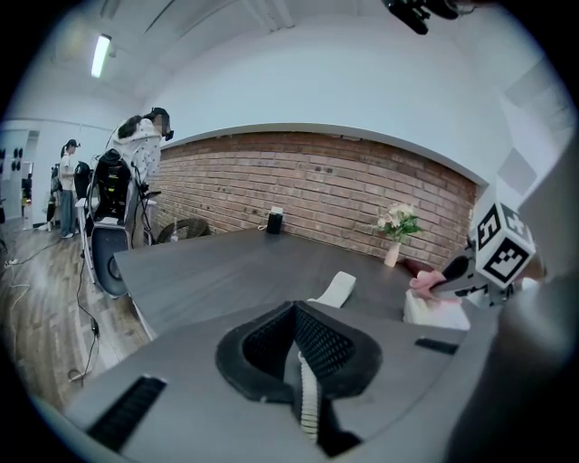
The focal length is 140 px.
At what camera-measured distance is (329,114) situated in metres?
0.603

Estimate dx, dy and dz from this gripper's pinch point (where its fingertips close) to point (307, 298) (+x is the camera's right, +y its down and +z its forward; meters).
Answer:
(0.025, 0.089, 0.164)

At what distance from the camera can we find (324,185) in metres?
0.799

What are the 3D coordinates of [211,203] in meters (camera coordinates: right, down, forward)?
(-0.713, -0.262, 1.095)

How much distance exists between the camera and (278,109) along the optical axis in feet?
2.245

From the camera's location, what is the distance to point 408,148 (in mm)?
558

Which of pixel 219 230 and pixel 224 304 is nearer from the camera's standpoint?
pixel 224 304

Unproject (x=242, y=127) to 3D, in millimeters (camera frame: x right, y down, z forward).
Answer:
(-348, -742, 786)

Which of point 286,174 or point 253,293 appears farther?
point 286,174

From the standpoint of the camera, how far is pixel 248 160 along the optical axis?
37.00 inches

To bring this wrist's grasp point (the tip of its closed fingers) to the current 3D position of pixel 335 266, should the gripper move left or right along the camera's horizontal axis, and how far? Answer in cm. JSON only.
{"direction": "right", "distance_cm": 15.5}

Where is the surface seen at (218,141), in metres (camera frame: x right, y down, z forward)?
(-0.661, -0.825, 1.012)

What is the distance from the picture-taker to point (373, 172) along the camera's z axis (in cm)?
69.9

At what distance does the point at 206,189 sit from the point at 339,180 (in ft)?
3.670

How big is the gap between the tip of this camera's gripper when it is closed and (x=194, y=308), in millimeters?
186

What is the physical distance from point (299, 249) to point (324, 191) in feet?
1.355

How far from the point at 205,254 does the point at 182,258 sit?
69 mm

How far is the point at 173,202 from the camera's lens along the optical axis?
1.305 meters

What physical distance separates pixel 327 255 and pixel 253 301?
44.2 centimetres

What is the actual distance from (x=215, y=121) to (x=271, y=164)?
643 mm

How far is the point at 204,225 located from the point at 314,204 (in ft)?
2.928

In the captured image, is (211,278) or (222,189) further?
(222,189)

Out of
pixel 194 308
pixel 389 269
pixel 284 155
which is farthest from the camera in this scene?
pixel 284 155

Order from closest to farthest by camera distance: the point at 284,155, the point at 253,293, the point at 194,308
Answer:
the point at 194,308 < the point at 253,293 < the point at 284,155

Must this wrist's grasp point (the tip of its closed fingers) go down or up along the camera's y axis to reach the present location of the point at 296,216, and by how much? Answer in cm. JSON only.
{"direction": "up", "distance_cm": 15.6}

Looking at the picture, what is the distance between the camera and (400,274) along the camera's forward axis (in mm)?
517

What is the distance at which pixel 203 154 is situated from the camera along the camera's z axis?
108.5cm
